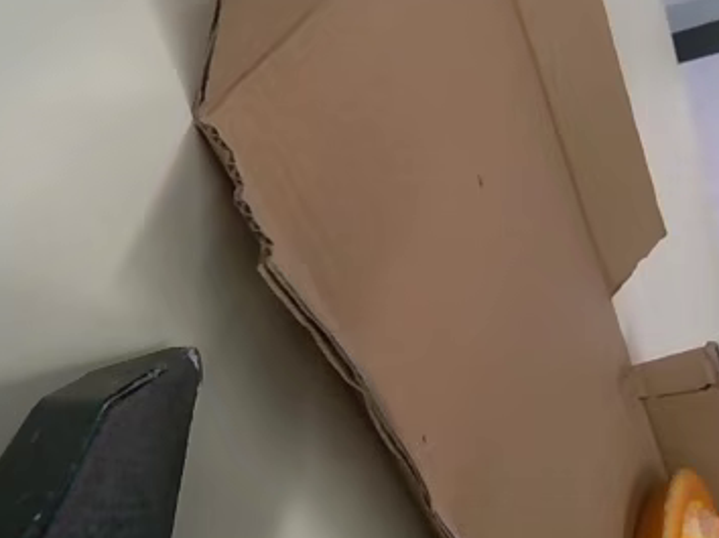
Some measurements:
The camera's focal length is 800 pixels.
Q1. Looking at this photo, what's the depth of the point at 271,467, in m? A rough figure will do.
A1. It's 0.12 meters away.

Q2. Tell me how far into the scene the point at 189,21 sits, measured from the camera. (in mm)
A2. The camera is 119 millimeters from the point at 189,21.

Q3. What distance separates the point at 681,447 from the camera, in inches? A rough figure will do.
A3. Roughly 13 inches from the viewpoint.

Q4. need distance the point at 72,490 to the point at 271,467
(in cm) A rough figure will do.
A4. 5 centimeters or so.

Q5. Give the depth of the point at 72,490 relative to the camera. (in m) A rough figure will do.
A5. Roughly 0.06 meters from the viewpoint.

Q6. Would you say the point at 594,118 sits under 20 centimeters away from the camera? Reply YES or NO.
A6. NO

